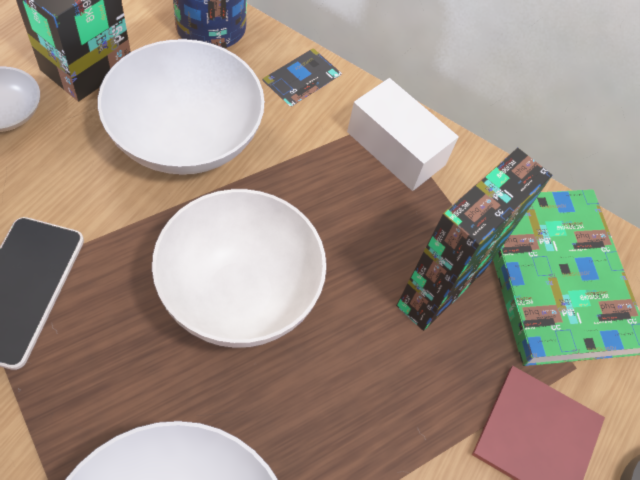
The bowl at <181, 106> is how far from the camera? Approx. 793 millimetres
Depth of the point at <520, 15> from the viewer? Approx. 930 millimetres
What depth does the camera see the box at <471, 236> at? Approx. 536 millimetres
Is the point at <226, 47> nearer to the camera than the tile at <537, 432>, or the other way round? The tile at <537, 432>
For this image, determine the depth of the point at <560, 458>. Approx. 634 millimetres
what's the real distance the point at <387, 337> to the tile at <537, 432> Approx. 165 millimetres
